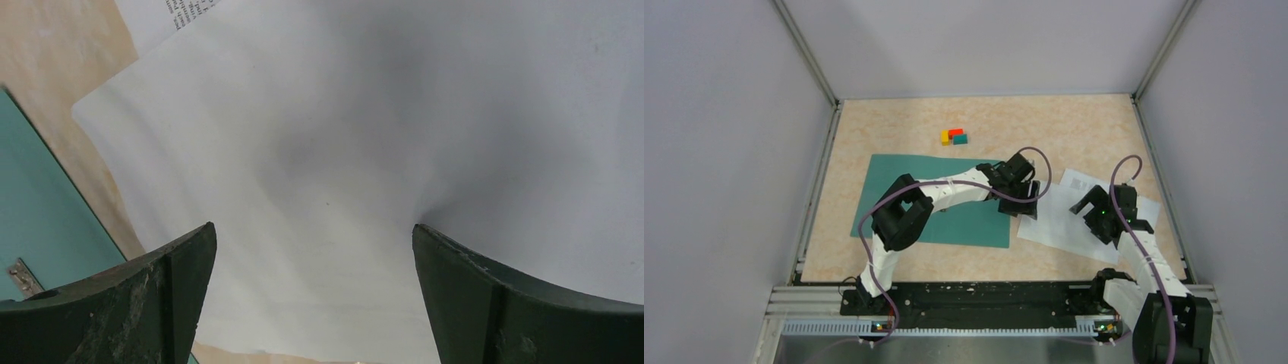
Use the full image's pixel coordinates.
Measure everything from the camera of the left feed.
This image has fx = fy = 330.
> In image terms, is the files at <366, 151> left of the end effector?
a: Yes b: No
b
> Compute the distance along the gripper's forward axis from the finger tips to the files at <366, 151>.
0.027m.
